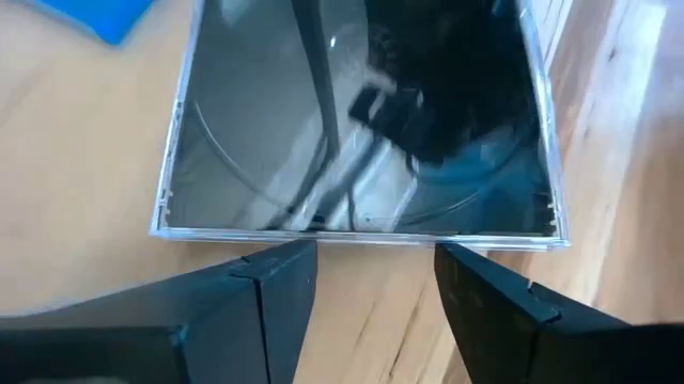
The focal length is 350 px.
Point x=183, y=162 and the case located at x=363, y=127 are 2.5 inches apart.
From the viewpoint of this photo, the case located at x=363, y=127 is 4.9 inches away.
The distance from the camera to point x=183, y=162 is 4.6 inches.
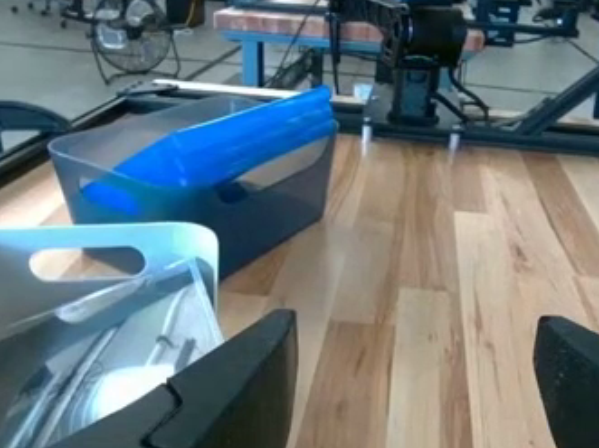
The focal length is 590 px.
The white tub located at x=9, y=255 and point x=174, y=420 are 11.5 inches apart.
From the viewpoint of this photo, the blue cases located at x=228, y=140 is 16.5 inches away.
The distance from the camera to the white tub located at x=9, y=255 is 12.8 inches.
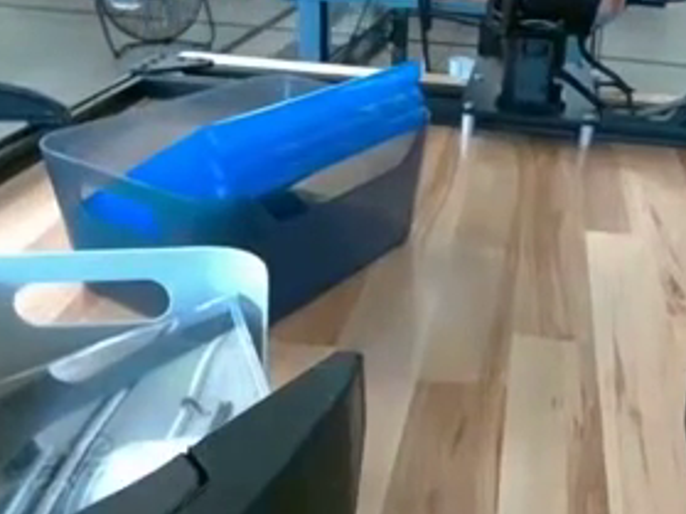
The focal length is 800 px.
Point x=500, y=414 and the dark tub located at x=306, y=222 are 5.9 inches apart.
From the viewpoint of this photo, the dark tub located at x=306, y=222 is 17.3 inches away.
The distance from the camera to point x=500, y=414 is 14.3 inches.
